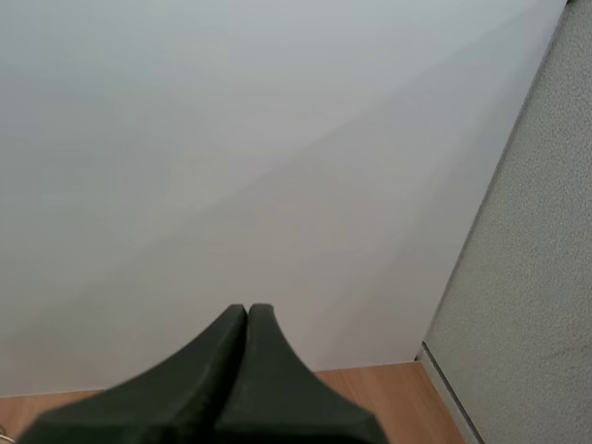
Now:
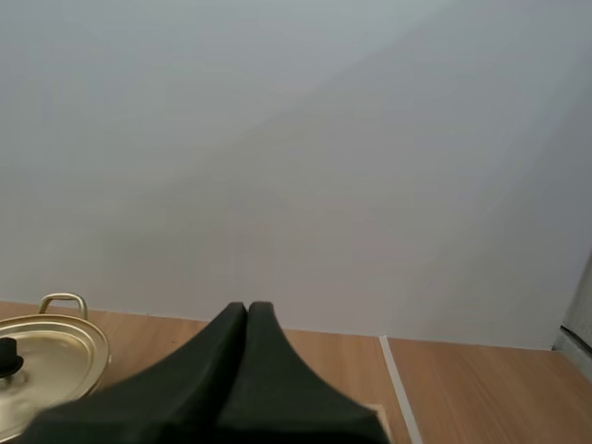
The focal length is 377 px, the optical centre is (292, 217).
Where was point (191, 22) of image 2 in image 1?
[60, 164]
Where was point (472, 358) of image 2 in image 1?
[354, 381]
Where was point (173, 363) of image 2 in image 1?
on the gripper
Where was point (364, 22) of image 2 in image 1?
[242, 155]
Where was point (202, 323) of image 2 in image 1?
hidden
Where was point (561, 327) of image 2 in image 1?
[422, 342]
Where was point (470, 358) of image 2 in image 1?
[352, 382]
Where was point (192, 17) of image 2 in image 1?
[60, 160]
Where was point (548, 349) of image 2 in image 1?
[412, 360]
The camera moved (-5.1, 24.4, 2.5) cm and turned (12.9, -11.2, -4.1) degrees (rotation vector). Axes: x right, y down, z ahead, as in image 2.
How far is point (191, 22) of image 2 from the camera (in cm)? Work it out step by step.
In image 1: (60, 164)
Lens distortion: small
With the camera's turn undone = (60, 164) rotated by (-12.9, 11.2, 4.1) degrees = (154, 238)
Parallax in y = 238 - 22 = 216 px
Pixels from centre = 238 - 217 = 21 px
Depth = (focal length × move down - pixels from centre × move ahead) / parallax = (377 × 24.4 - 21 × 2.5) / 216 = (9198.8 - 52.5) / 216 = 9146.3 / 216 = 42.3 cm
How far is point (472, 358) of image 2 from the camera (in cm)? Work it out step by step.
In image 1: (354, 381)
Lens distortion: small
With the camera's turn undone = (354, 381) rotated by (-12.9, 11.2, 4.1) degrees = (431, 517)
Parallax in y = 517 - 358 = 159 px
Pixels from centre = 517 - 217 = 300 px
Depth = (focal length × move down - pixels from centre × move ahead) / parallax = (377 × 24.4 - 300 × 2.5) / 159 = (9198.8 - 750) / 159 = 8448.8 / 159 = 53.1 cm
